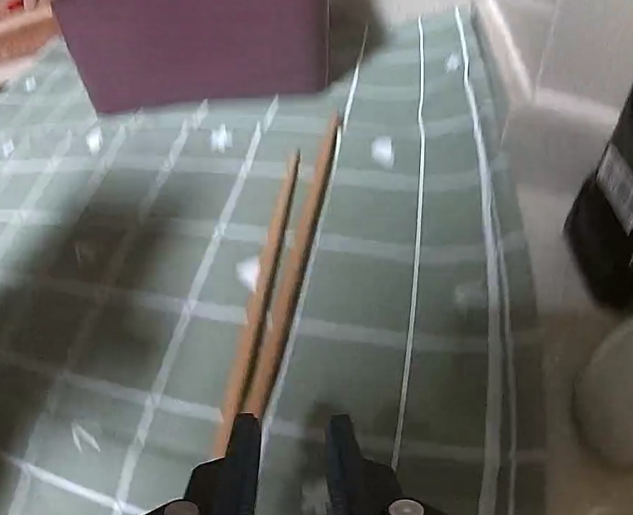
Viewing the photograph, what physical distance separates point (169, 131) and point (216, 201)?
81 mm

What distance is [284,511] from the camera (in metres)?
0.134

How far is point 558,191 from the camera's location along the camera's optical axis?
22.3 centimetres

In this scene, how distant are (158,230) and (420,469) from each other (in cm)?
17.0

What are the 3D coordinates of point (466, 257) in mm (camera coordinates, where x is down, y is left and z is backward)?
(-1, -69, -194)

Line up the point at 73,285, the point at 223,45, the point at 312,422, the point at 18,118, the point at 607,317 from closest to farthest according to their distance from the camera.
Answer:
the point at 312,422
the point at 607,317
the point at 73,285
the point at 223,45
the point at 18,118

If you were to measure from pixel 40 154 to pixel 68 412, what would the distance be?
0.701 feet

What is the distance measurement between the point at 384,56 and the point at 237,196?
7.22 inches

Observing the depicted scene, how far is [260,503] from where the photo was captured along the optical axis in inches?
5.34

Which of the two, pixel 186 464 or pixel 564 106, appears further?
pixel 564 106

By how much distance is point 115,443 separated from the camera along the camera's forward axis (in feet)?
0.489

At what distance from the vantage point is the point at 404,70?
0.994 feet

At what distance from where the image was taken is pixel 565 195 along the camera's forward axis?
0.735ft

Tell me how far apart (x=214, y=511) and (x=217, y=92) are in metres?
0.270

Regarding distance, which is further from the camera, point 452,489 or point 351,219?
point 351,219

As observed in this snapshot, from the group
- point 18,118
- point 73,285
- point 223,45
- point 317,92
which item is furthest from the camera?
point 18,118

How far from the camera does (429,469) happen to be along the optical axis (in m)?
0.139

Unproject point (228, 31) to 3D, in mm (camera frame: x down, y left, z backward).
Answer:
(-143, 52, -246)

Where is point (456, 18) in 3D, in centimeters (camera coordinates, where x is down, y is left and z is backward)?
(-20.4, -11.8, -31.7)

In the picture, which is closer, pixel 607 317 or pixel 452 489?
pixel 452 489

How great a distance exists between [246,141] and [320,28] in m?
0.087

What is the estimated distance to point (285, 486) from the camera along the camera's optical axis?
5.48 inches

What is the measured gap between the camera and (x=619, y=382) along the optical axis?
5.00 inches
